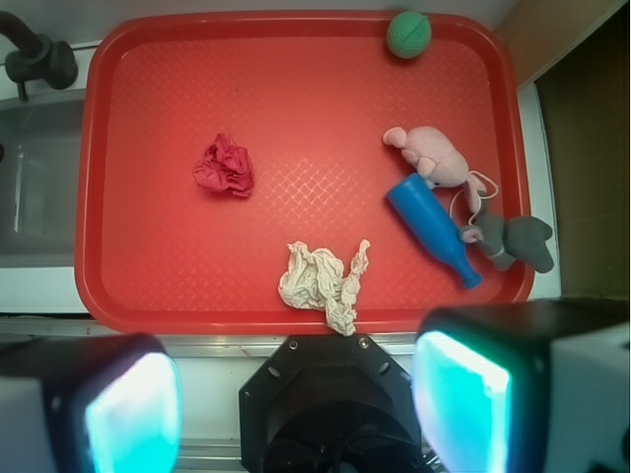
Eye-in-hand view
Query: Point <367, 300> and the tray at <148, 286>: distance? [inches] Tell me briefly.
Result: Around 8.0 in.
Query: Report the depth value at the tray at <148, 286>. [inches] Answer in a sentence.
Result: I'd say 11.8 in.
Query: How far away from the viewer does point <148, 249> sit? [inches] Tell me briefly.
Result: Somewhere near 11.9 in.
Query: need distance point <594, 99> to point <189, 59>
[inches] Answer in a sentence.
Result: I get 15.0 in.
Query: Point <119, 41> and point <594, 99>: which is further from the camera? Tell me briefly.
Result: Probably point <119, 41>.
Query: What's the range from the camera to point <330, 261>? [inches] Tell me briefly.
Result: Approximately 11.0 in.
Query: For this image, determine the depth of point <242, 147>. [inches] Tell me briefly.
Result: Estimated at 11.8 in.
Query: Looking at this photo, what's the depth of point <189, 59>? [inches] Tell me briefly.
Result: Estimated at 12.7 in.
